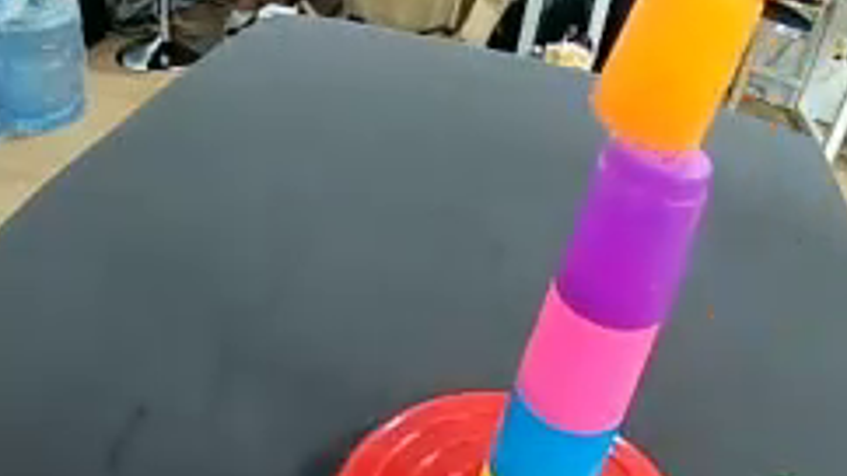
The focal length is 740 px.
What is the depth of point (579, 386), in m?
0.233
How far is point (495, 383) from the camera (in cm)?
41.8
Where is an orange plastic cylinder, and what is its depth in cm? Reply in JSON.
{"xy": [694, 19], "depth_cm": 15.7}
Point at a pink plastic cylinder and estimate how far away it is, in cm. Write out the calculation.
Location: (579, 369)
Edges: (529, 345), (633, 387)
Span in pixels = √((633 − 529)² + (387 − 345)²) = 112 px
True span ≈ 3.6 cm
Depth = focal length × true span / span in pixels = 740 × 3.6 / 112 = 23.8 cm
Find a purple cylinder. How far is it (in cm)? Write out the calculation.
Location: (631, 229)
Edges: (578, 213), (688, 250)
Span in pixels = √((688 − 578)² + (250 − 213)²) = 116 px
True span ≈ 3.3 cm
Depth = focal length × true span / span in pixels = 740 × 3.3 / 116 = 21.1 cm
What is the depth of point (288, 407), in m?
0.378
